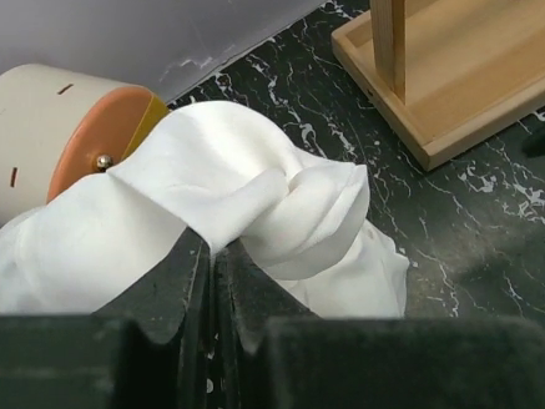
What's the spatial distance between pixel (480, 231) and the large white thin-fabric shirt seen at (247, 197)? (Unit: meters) around 0.550 meters
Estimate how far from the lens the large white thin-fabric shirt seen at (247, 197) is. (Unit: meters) around 0.142 meters
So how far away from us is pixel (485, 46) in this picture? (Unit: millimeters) around 701 millimeters
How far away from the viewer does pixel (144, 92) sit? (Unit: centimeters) around 56.2 centimeters
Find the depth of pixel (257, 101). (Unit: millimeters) around 754 millimeters
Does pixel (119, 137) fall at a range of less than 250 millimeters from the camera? no
